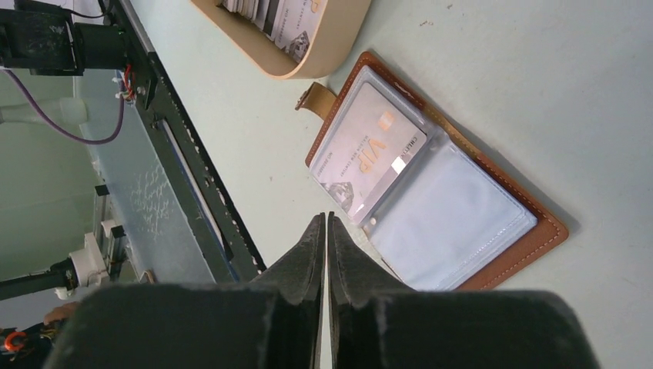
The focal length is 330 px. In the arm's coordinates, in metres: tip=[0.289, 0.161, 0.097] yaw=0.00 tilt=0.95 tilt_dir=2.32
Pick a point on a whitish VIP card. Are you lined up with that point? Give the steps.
Whitish VIP card: at (375, 142)
Where the gripper would land if lowered straight down: (417, 188)
Gap right in the image ≈ -0.027 m
Gap up in the image ≈ 0.027 m
Image right, in the arm's axes = (cos(yaw), sin(yaw)) = (cos(0.00), sin(0.00)) = (1.000, 0.000)
Image up, in the arm's axes = (-sin(yaw), cos(yaw)) = (0.000, 1.000)
Move = gap right × image right + gap up × image up = -0.027 × (1.000, 0.000) + 0.027 × (0.000, 1.000) = (-0.027, 0.027) m
New position = tip + move = (0.289, 0.161) + (-0.027, 0.027) = (0.262, 0.188) m
Length of the move = √((-0.027)² + 0.027²) = 0.038 m
Lined up (within 0.02 m)? 0.038 ≥ 0.02, so no
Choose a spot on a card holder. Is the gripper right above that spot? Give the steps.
Card holder: at (536, 236)
Where the gripper would land if lowered straight down: (417, 188)
Gap right in the image ≈ 0.068 m
Gap up in the image ≈ -0.013 m
Image right, in the arm's axes = (cos(yaw), sin(yaw)) = (cos(0.00), sin(0.00)) = (1.000, 0.000)
Image up, in the arm's axes = (-sin(yaw), cos(yaw)) = (0.000, 1.000)
Move = gap right × image right + gap up × image up = 0.068 × (1.000, 0.000) + (-0.013) × (0.000, 1.000) = (0.068, -0.013) m
New position = tip + move = (0.289, 0.161) + (0.068, -0.013) = (0.357, 0.148) m
Length of the move = √(0.068² + (-0.013)²) = 0.069 m
Lined up (within 0.02 m)? 0.069 ≥ 0.02, so no
